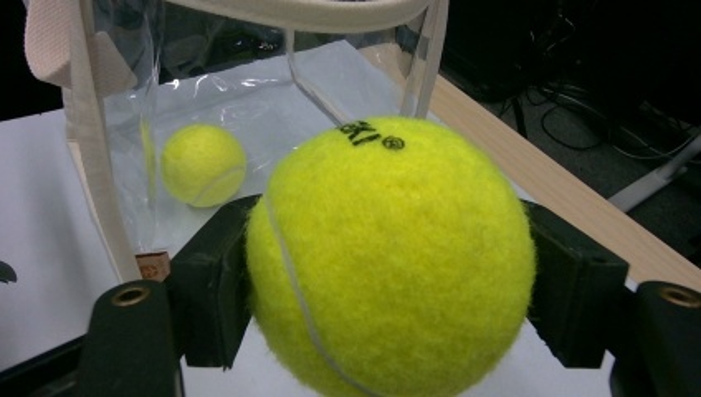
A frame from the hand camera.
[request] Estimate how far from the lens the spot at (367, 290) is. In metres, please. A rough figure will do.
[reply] Its depth is about 0.06 metres.
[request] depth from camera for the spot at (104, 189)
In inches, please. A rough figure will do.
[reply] Its depth is about 7 inches.
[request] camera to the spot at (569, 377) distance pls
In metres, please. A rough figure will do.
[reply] 0.25 metres or so.
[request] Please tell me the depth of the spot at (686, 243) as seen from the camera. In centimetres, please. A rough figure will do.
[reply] Estimated at 119 centimetres.
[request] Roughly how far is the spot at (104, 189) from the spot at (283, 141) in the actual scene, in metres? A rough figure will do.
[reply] Approximately 0.21 metres.
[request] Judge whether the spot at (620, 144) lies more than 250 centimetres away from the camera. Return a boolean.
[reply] False
